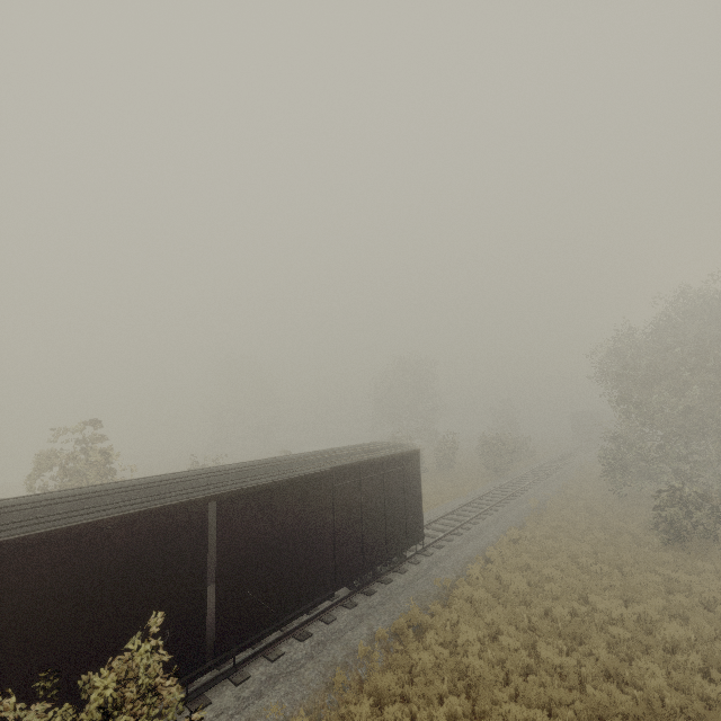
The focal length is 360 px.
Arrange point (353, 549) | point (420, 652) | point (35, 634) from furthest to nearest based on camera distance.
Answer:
point (353, 549), point (420, 652), point (35, 634)

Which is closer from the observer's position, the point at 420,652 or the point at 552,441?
the point at 420,652

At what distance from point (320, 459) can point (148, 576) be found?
19.0ft

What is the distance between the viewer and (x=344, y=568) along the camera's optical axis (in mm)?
11234

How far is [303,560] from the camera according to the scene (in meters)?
10.1

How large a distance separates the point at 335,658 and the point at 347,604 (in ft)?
7.53

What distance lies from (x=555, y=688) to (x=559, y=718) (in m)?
1.21

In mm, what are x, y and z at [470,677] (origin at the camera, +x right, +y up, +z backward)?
(2856, -8247, -9375)

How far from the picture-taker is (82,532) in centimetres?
641

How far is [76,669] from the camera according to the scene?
6.13m

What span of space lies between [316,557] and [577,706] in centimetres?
704

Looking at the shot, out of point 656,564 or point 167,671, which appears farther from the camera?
point 656,564

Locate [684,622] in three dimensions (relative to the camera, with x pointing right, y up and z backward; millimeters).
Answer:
(10332, -8355, -11500)

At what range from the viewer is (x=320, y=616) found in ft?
37.6

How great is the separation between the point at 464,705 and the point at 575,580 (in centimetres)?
769

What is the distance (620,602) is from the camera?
492 inches

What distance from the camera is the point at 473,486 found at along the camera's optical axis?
95.0ft

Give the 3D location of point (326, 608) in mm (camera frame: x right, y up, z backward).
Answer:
(-1113, -8048, -11680)

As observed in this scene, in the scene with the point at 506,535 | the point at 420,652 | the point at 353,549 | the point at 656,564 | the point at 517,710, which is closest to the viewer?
the point at 517,710

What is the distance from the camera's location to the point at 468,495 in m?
27.0

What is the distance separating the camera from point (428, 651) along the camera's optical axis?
34.4 feet

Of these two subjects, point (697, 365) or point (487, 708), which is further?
point (697, 365)
